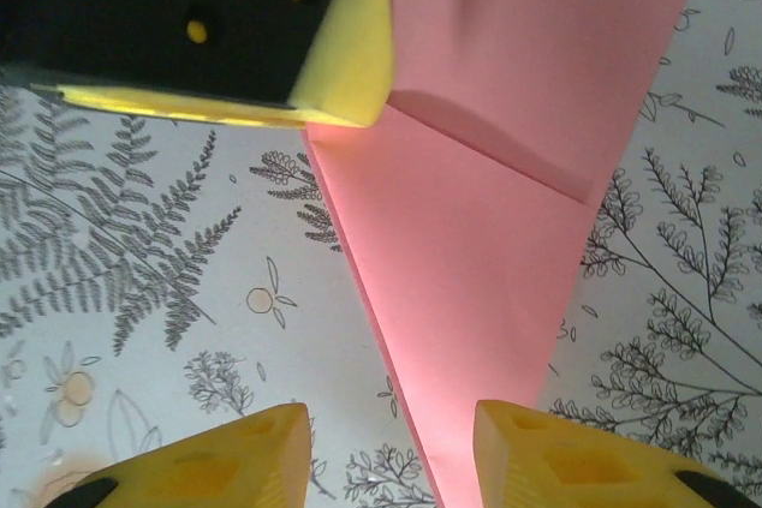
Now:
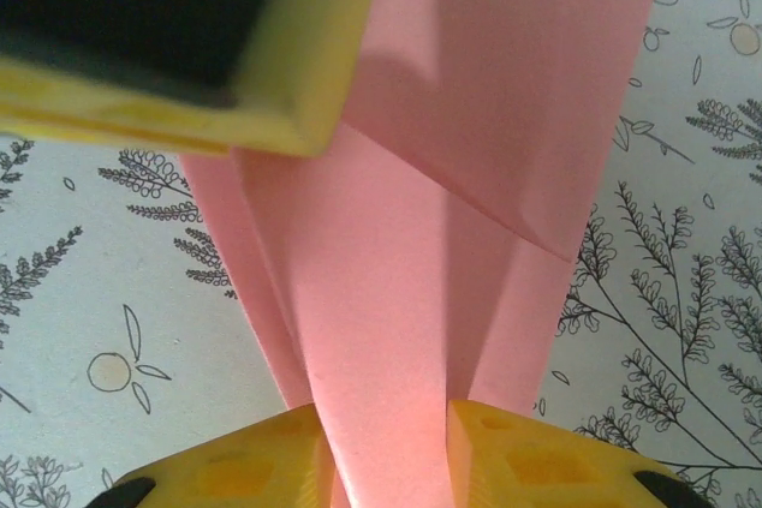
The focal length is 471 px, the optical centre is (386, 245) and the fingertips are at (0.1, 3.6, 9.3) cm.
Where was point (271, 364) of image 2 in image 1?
[361, 296]
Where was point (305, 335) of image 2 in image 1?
[373, 275]
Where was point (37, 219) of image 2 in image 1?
[215, 202]
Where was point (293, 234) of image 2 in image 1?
[360, 197]
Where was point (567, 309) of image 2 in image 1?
[596, 256]
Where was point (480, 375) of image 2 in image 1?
[515, 305]
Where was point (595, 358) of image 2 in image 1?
[622, 296]
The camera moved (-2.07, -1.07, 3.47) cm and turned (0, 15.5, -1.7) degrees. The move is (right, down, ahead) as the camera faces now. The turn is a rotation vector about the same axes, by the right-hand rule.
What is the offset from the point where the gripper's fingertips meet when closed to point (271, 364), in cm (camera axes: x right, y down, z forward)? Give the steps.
In image 1: (361, 296)
Lens distortion: small
With the camera's turn undone = (361, 296) rotated by (0, -15.5, 1.7) degrees = (226, 296)
Parallax in y = 296 - 364 = -68 px
Pixels from centre = 296 - 245 = 51 px
Depth = (focal length * move down - pixels from centre * move ahead) / parallax = (471 * (-1.07) - 51 * 3.47) / (-68) = (-503.97 - 176.97) / (-68) = -680.94 / (-68) = 10.0 cm
Right of the camera = (x - centre x) * depth / focal length = (271 - 386) * 10.0 / 471 = -2.4 cm
Down from the camera = (y - centre y) * depth / focal length = (364 - 245) * 10.0 / 471 = 2.5 cm
From the fingertips = (right, down, depth) - fingertips = (-2.4, 2.5, 10.0) - (0.1, 3.6, 9.3) = (-2.5, -1.1, 0.7) cm
If I closed now, would that point be between the fingertips? maybe
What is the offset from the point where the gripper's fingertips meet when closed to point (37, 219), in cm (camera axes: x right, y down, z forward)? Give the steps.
In image 1: (215, 202)
Lens distortion: small
With the camera's turn undone = (215, 202) rotated by (0, -15.5, 1.7) degrees = (52, 187)
Parallax in y = 187 - 219 = -32 px
Pixels from centre = 187 - 245 = -58 px
Depth = (focal length * move down - pixels from centre * move ahead) / parallax = (471 * (-1.07) - (-58) * 3.47) / (-32) = (-503.97 - (-201.26)) / (-32) = -302.71 / (-32) = 9.5 cm
Right of the camera = (x - centre x) * depth / focal length = (37 - 386) * 9.5 / 471 = -7.0 cm
Down from the camera = (y - centre y) * depth / focal length = (219 - 245) * 9.5 / 471 = -0.5 cm
From the fingertips = (right, down, depth) - fingertips = (-7.0, -0.5, 9.5) - (0.1, 3.6, 9.3) = (-7.1, -4.1, 0.2) cm
If I closed now, would that point be between the fingertips? no
